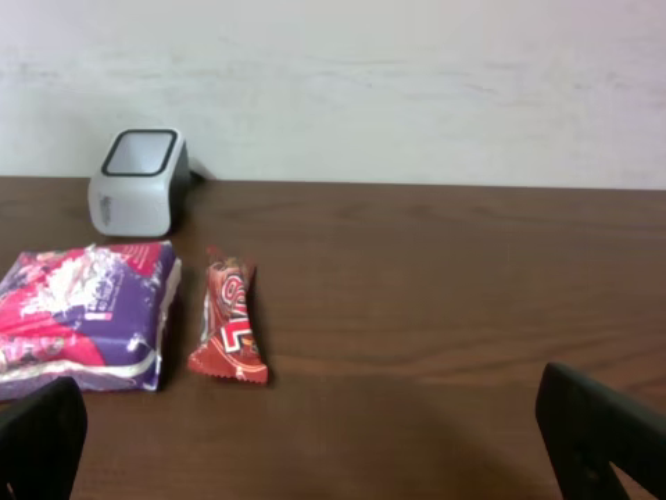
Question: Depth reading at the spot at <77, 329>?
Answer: 26.8 centimeters

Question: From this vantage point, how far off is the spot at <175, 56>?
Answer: 52.2 centimeters

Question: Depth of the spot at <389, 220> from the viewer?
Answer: 52.0 centimeters

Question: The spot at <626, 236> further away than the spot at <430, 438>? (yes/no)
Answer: Yes

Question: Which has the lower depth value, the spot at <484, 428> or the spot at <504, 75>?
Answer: The spot at <484, 428>

